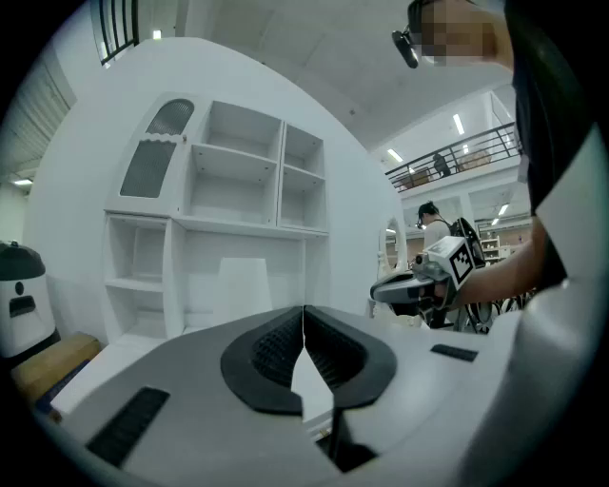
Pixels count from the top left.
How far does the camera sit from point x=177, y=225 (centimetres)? 46.2 cm
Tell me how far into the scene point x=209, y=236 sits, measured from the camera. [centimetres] 66.7 cm
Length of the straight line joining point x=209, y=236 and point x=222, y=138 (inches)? 24.3 in
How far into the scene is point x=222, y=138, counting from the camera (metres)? 0.706 m
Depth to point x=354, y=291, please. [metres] 1.168 m
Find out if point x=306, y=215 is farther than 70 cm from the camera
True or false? True
